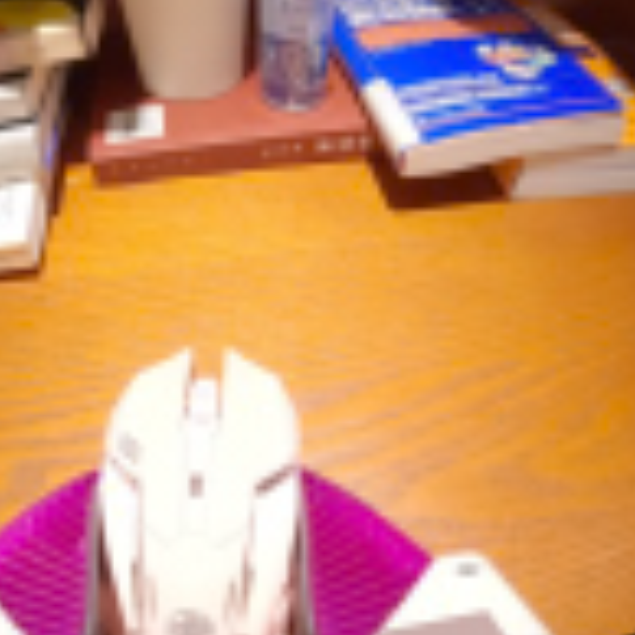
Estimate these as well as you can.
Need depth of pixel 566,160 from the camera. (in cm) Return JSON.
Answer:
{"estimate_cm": 29.8}
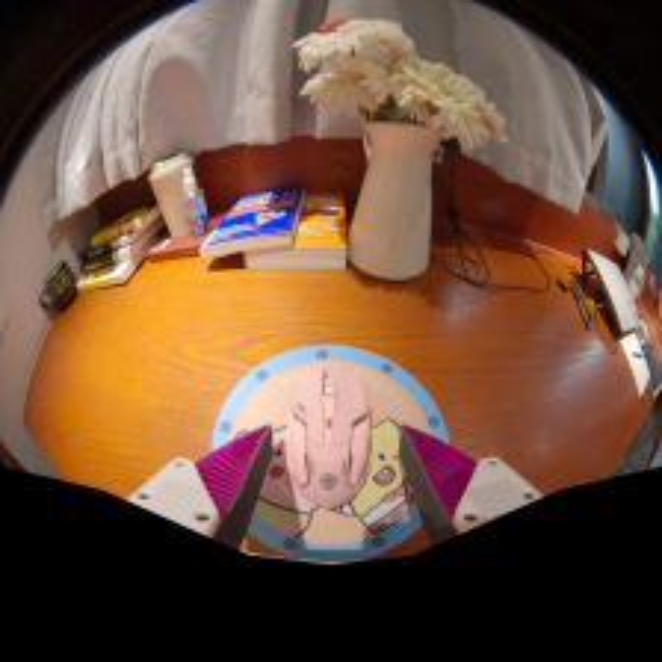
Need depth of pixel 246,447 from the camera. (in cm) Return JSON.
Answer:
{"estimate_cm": 12.2}
